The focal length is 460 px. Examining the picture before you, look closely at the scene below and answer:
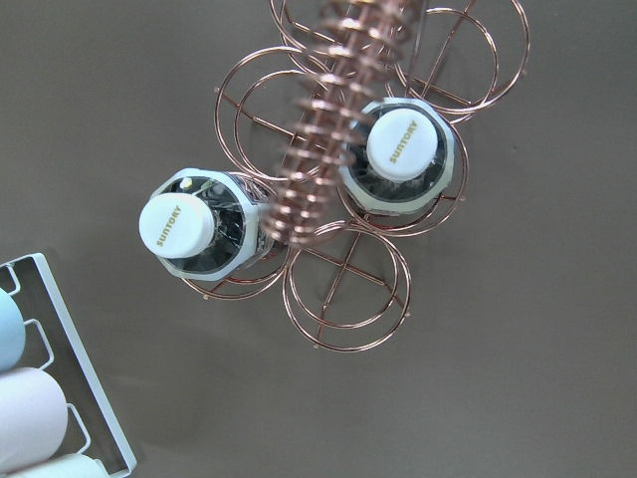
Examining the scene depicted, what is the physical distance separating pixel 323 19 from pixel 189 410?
0.383 m

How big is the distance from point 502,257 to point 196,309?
286mm

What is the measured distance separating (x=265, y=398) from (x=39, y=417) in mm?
190

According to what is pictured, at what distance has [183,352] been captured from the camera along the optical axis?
44.2 cm

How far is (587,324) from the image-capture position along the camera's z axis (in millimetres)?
420

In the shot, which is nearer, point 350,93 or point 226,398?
point 350,93

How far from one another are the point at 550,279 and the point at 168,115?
1.230 feet

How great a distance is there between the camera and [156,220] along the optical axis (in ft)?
0.741

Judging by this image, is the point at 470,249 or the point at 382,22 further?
the point at 470,249

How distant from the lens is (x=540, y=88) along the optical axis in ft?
1.311

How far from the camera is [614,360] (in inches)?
16.66

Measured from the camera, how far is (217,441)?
0.451 m

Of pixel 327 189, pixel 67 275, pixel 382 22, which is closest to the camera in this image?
pixel 382 22

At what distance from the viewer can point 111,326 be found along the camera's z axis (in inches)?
17.40

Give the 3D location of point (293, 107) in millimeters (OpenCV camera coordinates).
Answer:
(-23, -120, 411)

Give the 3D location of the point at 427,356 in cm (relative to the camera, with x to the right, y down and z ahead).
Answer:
(10.1, 10.6, 43.1)

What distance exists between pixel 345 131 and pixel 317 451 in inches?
13.82

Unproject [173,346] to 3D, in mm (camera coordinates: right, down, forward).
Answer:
(-139, 100, 442)

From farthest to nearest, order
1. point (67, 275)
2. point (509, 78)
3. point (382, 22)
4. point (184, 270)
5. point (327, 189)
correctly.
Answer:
point (67, 275) > point (509, 78) > point (184, 270) > point (327, 189) > point (382, 22)

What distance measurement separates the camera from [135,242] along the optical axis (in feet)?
1.417

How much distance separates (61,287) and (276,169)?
23.4cm

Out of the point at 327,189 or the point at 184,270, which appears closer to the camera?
the point at 327,189

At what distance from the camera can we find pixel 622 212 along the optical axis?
1.338 ft
